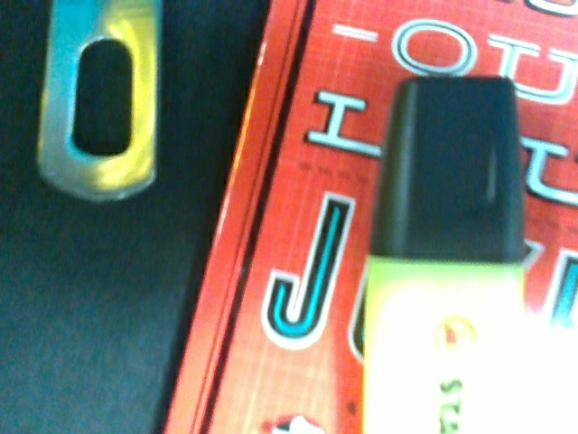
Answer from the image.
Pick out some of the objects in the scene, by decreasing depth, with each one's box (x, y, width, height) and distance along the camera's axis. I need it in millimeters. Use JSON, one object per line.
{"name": "red book", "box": [165, 0, 413, 434], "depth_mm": 109}
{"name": "yellow highlighter", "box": [363, 78, 162, 356], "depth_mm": 91}

